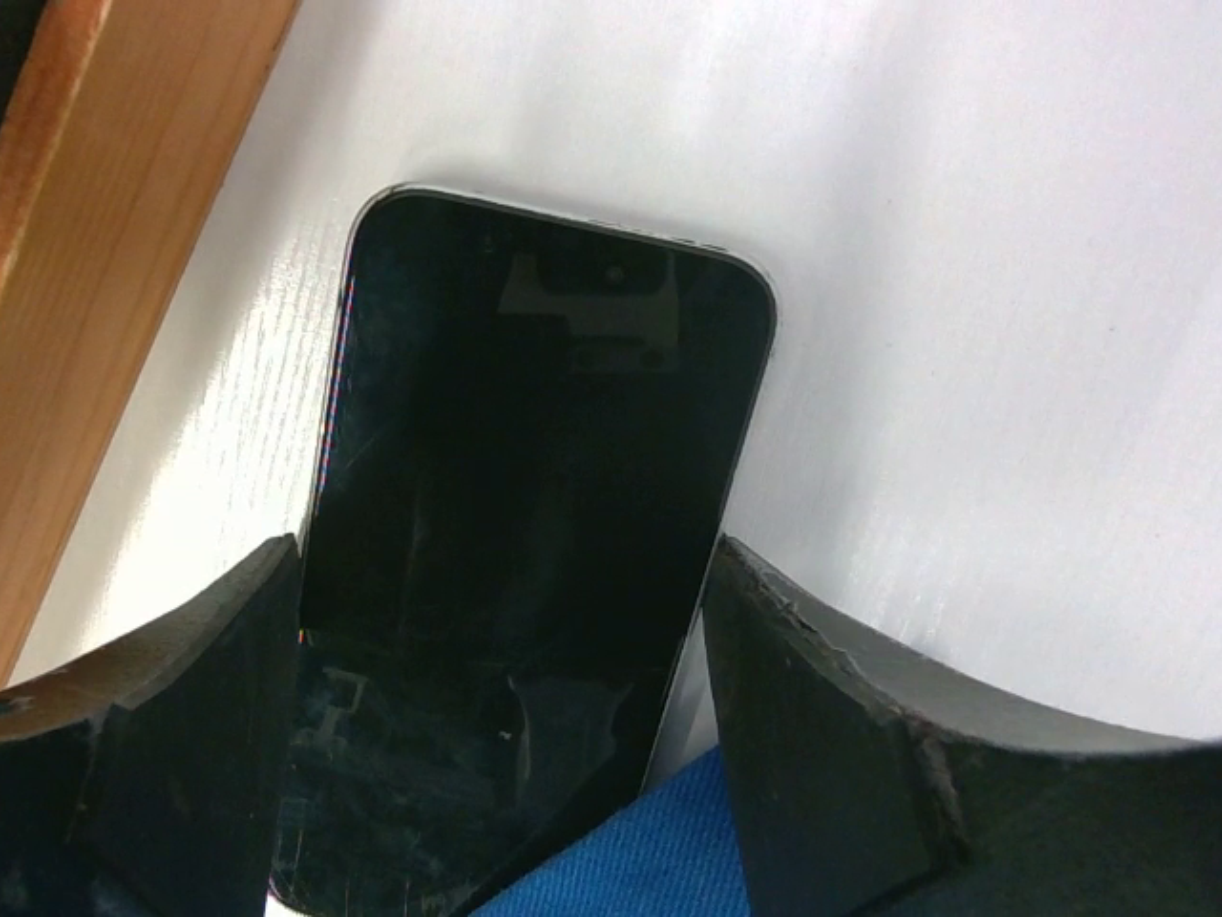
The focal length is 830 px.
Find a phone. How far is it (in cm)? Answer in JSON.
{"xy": [552, 342], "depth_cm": 13.5}
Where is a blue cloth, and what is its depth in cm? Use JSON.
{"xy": [653, 868], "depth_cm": 14.5}
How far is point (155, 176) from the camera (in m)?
0.118
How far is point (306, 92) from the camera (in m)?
0.136
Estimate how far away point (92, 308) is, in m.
0.121
